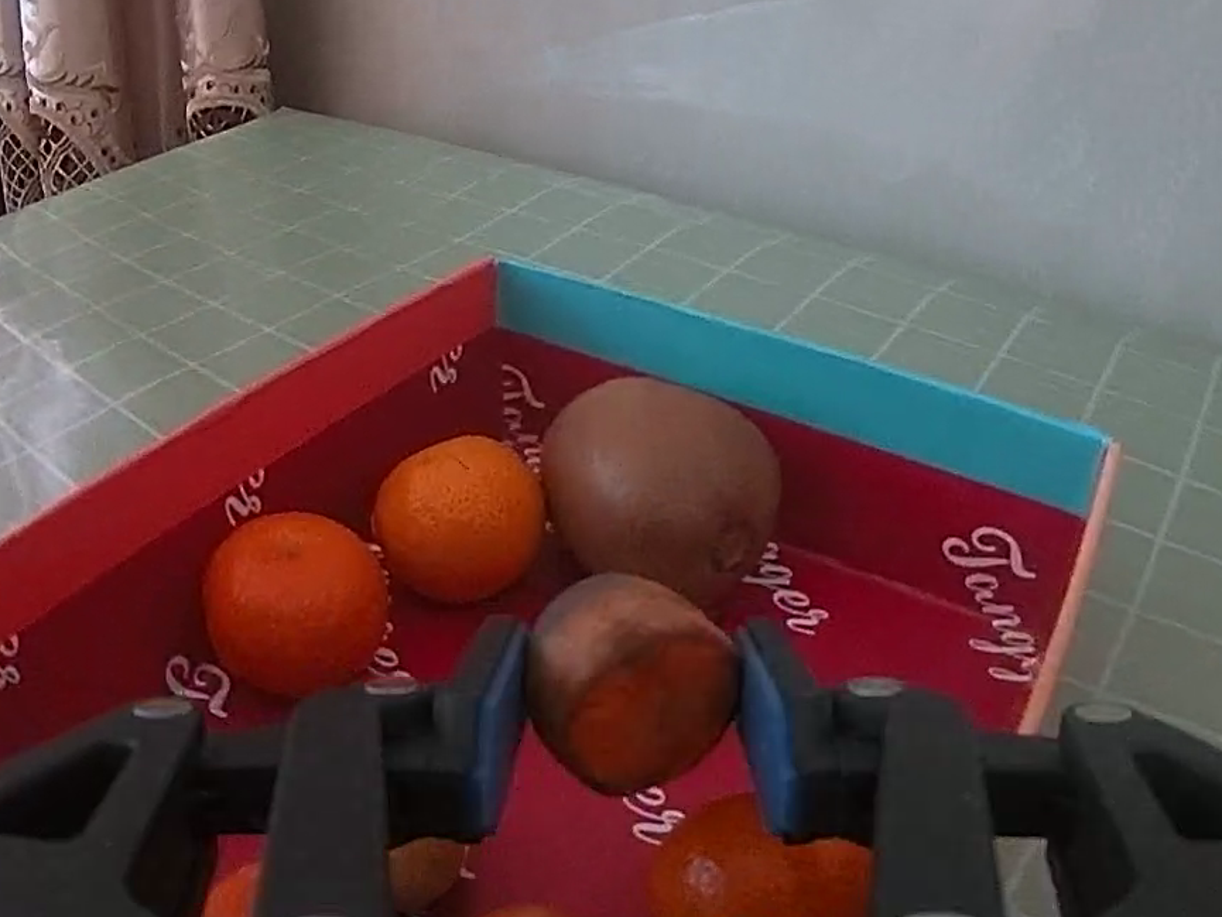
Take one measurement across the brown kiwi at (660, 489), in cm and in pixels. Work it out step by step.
Actual size ~ 5.7 cm
Opposite edges: (542, 452), (778, 526)
Size in the image = sqrt((778 - 542)**2 + (526 - 452)**2) = 247 px
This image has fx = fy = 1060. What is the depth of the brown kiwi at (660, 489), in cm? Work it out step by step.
Distance = focal length * actual size / size in the image = 1060 * 5.7 / 247 = 24.5 cm
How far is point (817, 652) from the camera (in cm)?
23.6
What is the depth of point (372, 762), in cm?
8.0
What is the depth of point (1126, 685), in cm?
22.5
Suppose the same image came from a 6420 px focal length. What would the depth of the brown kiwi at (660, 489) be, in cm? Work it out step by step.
Distance = focal length * actual size / size in the image = 6420 * 5.7 / 247 = 148.2 cm
